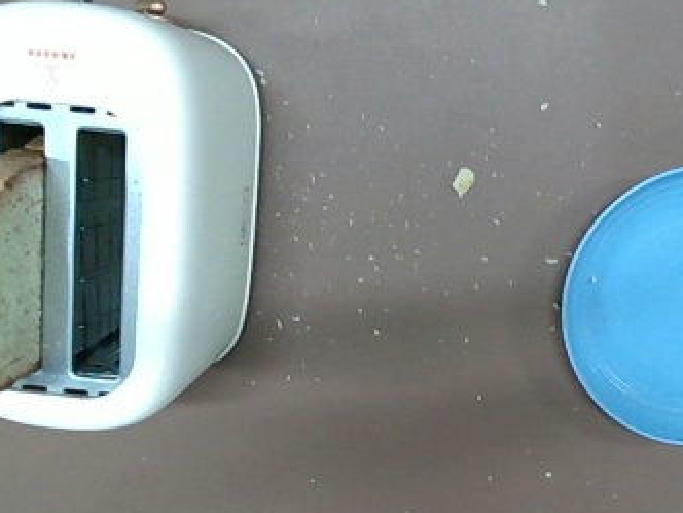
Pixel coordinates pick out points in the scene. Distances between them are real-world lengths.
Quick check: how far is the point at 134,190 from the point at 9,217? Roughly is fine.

~6 cm

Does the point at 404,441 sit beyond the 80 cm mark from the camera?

Nope

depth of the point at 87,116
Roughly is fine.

~41 cm

